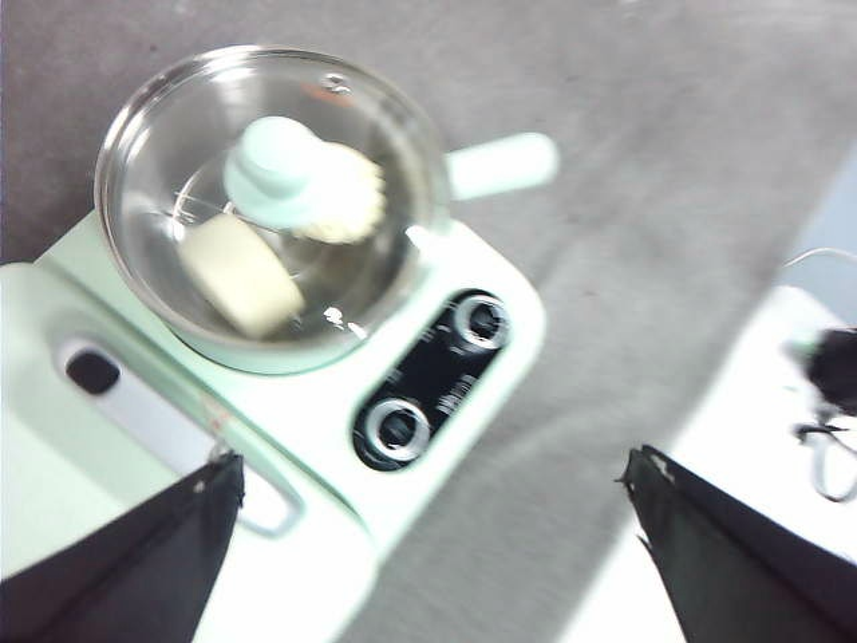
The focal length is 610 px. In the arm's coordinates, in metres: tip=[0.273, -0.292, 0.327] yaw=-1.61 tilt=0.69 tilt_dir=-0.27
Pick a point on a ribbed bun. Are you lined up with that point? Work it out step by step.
Ribbed bun: pixel (351, 200)
Going straight down, the gripper lands at: (365, 500)
Error right in the picture ~ -0.017 m
Error up in the picture ~ 0.148 m
Picture right, in the arm's axes = (cos(yaw), sin(yaw)) = (cos(-1.61), sin(-1.61)) = (-0.039, -0.999)
Picture up, in the arm's axes = (-sin(yaw), cos(yaw)) = (0.999, -0.039)
Move = error right * picture right + error up * picture up = -0.017 * (-0.039, -0.999) + 0.148 * (0.999, -0.039) = (0.149, 0.011) m
New position = tip + move = (0.273, -0.292) + (0.149, 0.011) = (0.422, -0.281) m
Distance to move = sqrt(0.149**2 + 0.011**2) = 0.149 m
Lined up (within 0.02 m)? 0.149 >= 0.02, so no
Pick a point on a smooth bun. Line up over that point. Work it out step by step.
Smooth bun: pixel (243, 275)
Going straight down, the gripper lands at: (365, 500)
Error right in the picture ~ -0.066 m
Error up in the picture ~ 0.101 m
Picture right, in the arm's axes = (cos(yaw), sin(yaw)) = (cos(-1.61), sin(-1.61)) = (-0.039, -0.999)
Picture up, in the arm's axes = (-sin(yaw), cos(yaw)) = (0.999, -0.039)
Move = error right * picture right + error up * picture up = -0.066 * (-0.039, -0.999) + 0.101 * (0.999, -0.039) = (0.103, 0.062) m
New position = tip + move = (0.273, -0.292) + (0.103, 0.062) = (0.376, -0.230) m
Distance to move = sqrt(0.103**2 + 0.062**2) = 0.120 m
Lined up before moving (within 0.02 m)? 0.120 >= 0.02, so no
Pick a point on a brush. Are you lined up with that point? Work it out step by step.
Brush: pixel (269, 201)
Going straight down, the gripper lands at: (365, 500)
Error right in the picture ~ -0.052 m
Error up in the picture ~ 0.120 m
Picture right, in the arm's axes = (cos(yaw), sin(yaw)) = (cos(-1.61), sin(-1.61)) = (-0.039, -0.999)
Picture up, in the arm's axes = (-sin(yaw), cos(yaw)) = (0.999, -0.039)
Move = error right * picture right + error up * picture up = -0.052 * (-0.039, -0.999) + 0.120 * (0.999, -0.039) = (0.122, 0.047) m
New position = tip + move = (0.273, -0.292) + (0.122, 0.047) = (0.395, -0.245) m
Distance to move = sqrt(0.122**2 + 0.047**2) = 0.131 m
Lined up (within 0.02 m)? 0.131 >= 0.02, so no
